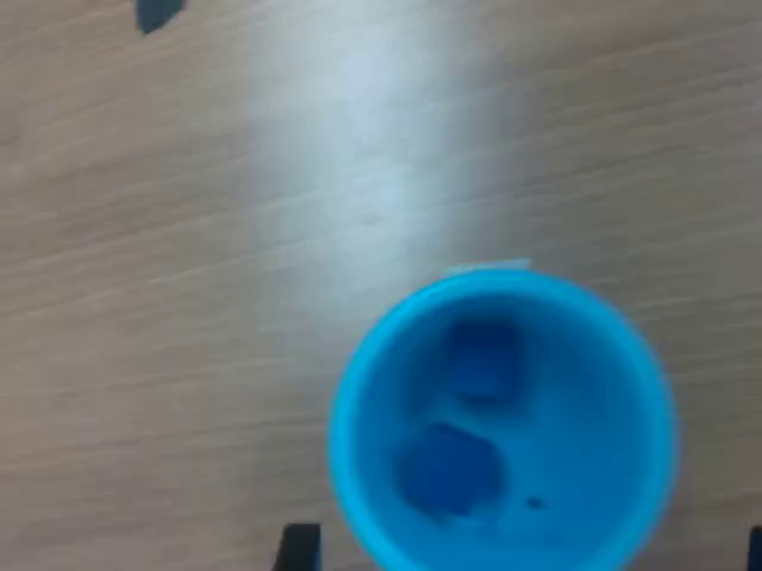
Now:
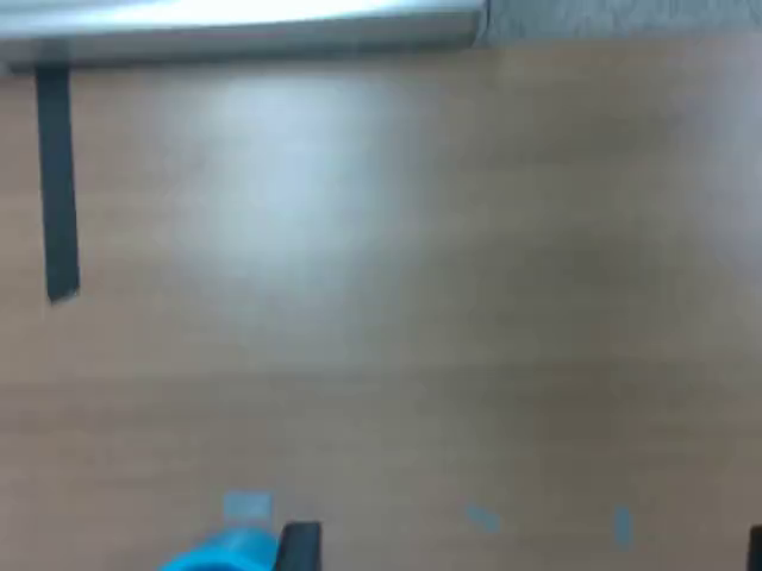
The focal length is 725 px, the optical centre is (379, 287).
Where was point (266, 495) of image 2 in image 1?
[516, 266]
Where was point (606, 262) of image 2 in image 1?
out of view
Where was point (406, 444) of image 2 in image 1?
[756, 134]
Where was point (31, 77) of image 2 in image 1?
out of view
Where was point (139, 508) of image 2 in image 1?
[312, 321]
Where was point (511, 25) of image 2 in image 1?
out of view
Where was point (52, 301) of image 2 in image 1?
[142, 30]
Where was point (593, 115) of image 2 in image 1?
out of view
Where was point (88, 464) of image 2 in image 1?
[223, 265]
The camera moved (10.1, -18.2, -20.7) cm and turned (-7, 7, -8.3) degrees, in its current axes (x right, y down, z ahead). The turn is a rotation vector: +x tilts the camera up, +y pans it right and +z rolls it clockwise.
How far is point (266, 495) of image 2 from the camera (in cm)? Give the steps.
In image 1: (516, 266)
Lens distortion: small
With the camera's turn undone = (516, 266) rotated by (7, -7, 8.3) degrees = (435, 191)
Parallax in y = 191 − 495 = -304 px
Pixels from centre = 191 − 287 = -96 px
Depth = (focal length × move down − pixels from centre × move ahead) / parallax = (725 × (-18.2) − (-96) × (-20.7)) / (-304) = (-13195 − 1987.2) / (-304) = -15182.2 / (-304) = 49.9 cm
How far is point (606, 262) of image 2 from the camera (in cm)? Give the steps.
In image 1: out of view, so can't triangulate
Estimated depth ≈ 48.9 cm
